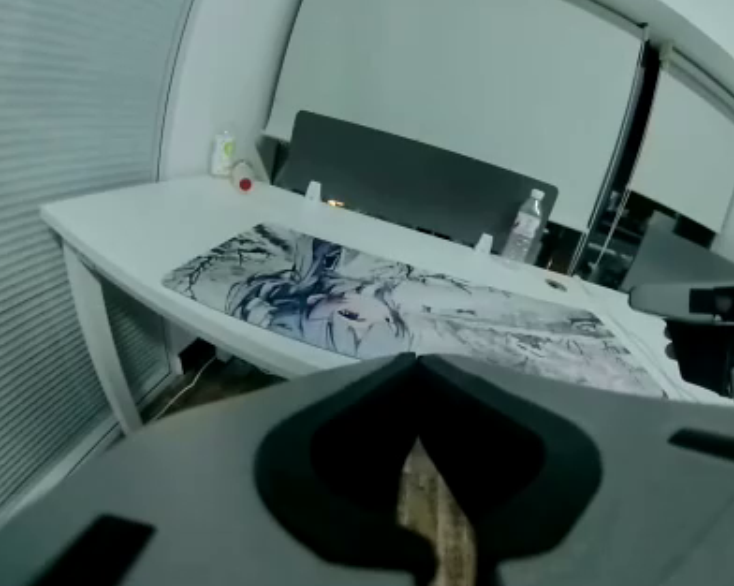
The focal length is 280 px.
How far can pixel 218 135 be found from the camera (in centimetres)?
72.1

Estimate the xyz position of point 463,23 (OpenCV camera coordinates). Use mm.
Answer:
(282, -850, 600)

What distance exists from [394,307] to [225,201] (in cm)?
49.7

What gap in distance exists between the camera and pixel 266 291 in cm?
40.0

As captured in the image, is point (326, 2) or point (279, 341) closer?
point (279, 341)

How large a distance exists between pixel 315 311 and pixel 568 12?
1188 millimetres

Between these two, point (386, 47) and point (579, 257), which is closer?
point (386, 47)

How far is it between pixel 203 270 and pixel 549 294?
27.87 inches

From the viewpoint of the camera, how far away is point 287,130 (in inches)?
34.98

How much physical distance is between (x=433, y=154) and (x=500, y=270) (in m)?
0.36

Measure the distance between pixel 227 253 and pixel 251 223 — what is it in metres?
0.14

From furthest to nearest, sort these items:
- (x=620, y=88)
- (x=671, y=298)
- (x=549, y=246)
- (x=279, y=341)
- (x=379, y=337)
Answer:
(x=549, y=246), (x=620, y=88), (x=379, y=337), (x=279, y=341), (x=671, y=298)

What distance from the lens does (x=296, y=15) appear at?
69.4 cm

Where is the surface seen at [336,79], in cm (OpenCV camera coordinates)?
(-13.0, -69.7, 77.4)

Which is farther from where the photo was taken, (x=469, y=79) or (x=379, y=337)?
(x=469, y=79)

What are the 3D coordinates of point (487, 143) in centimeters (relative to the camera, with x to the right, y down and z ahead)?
(38.9, -48.0, 77.3)

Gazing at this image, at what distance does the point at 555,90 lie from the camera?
63.6 cm

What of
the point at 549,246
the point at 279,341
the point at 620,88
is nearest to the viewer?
the point at 279,341

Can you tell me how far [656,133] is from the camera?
0.64 metres

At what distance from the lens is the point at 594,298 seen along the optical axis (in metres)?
0.64

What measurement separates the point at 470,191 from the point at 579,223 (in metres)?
0.51

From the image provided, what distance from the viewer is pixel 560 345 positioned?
0.42m

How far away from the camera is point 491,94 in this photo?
0.69m
